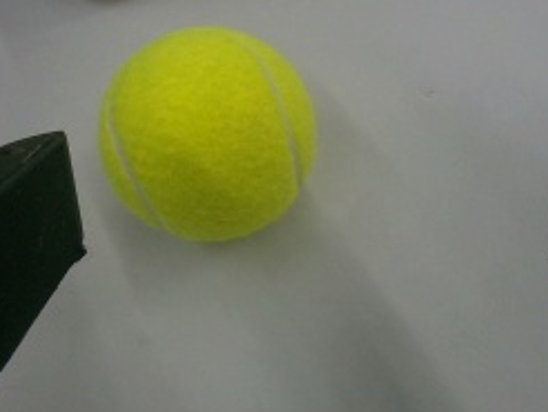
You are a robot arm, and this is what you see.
In this image, the depth of the fuzzy yellow-green tennis ball is roughly 0.126 metres.
The fuzzy yellow-green tennis ball measures 0.064 metres across.
